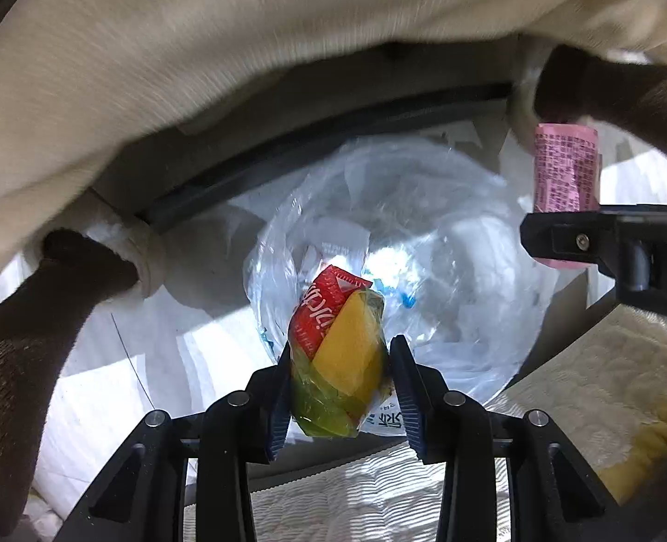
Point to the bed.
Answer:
(253,49)

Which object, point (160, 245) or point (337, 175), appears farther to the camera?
point (160, 245)

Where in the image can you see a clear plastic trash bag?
(443, 262)

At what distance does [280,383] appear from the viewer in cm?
8.5

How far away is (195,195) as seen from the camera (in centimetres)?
25.8

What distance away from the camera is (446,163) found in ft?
0.642

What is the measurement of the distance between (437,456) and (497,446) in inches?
0.69

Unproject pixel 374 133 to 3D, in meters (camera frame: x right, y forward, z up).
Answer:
(0.040, 0.267, 0.141)

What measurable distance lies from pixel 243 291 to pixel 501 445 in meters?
0.357

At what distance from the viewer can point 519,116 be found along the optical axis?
0.725ft

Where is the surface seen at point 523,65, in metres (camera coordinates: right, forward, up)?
(0.188, 0.185, 0.212)

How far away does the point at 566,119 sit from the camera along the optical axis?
0.189 meters

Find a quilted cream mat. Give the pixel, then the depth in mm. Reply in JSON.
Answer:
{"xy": [577, 406], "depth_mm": 179}

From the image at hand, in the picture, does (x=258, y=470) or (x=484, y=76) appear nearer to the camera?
(x=484, y=76)

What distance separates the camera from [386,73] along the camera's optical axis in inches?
9.25

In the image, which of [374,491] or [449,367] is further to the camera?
[449,367]

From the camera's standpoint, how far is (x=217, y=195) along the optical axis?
28.4cm

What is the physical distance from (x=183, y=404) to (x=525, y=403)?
50.2 centimetres

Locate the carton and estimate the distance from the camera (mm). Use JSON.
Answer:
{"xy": [565, 174], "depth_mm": 83}

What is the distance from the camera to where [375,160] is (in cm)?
20.4

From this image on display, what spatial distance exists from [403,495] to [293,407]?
21.0 cm
